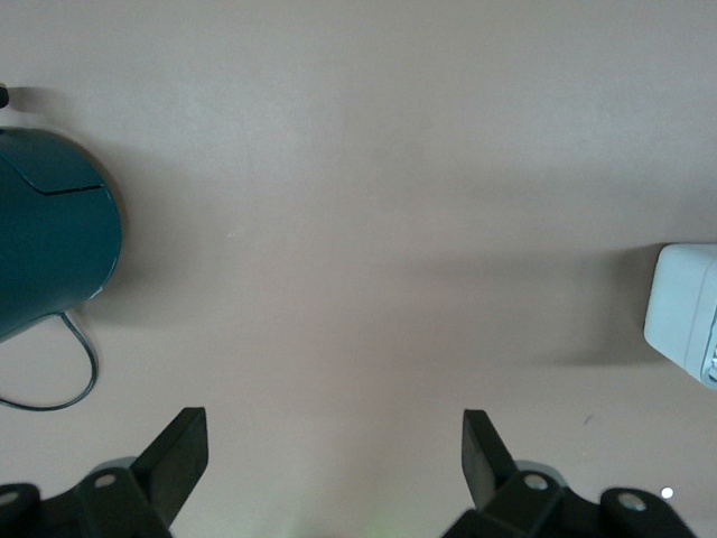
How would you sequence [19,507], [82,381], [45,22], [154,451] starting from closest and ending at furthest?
[19,507], [154,451], [45,22], [82,381]

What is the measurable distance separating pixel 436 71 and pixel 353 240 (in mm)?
226

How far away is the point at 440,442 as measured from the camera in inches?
25.51

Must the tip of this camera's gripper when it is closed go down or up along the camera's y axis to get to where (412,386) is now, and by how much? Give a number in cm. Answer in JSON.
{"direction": "down", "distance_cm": 9.9}

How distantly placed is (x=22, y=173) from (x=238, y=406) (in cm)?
39.3

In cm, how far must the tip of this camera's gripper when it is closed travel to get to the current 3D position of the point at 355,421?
50.1

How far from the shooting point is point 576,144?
20.83 inches

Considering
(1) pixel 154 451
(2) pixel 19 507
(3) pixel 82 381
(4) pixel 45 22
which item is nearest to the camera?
(2) pixel 19 507

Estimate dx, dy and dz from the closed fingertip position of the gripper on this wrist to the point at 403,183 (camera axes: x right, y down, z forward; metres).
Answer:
(0.063, -0.176, 0.380)

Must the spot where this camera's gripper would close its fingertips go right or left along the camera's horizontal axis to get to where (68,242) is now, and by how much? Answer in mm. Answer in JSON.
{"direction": "left", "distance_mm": 300}

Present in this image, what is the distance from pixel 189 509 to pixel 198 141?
22.33 inches

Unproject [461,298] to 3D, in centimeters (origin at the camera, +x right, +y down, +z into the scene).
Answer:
(13.3, 3.4, 58.6)

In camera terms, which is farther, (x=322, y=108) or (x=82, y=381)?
(x=82, y=381)

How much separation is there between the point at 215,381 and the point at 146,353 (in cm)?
10.5

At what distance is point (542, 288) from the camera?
0.580 metres

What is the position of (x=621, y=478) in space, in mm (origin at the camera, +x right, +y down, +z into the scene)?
(399, 315, 663)

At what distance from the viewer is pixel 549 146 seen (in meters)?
0.530

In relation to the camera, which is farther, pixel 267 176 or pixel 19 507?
pixel 267 176

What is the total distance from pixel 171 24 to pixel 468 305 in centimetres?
50.1

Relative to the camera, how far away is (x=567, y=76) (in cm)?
50.9

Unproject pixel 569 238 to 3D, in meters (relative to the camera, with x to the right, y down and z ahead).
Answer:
(0.269, -0.046, 0.561)

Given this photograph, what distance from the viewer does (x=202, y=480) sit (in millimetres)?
673

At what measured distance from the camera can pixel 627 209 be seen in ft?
1.802

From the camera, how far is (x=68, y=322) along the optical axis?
1.946 feet

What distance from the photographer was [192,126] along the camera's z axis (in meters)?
0.529

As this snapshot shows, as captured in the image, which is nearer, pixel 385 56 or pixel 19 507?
pixel 19 507

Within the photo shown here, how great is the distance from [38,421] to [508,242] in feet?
2.396
